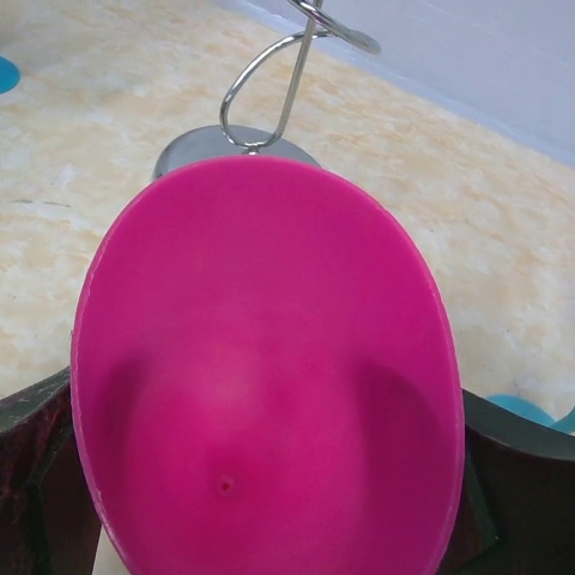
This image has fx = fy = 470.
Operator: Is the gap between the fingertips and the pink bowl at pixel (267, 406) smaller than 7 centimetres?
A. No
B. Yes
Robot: B
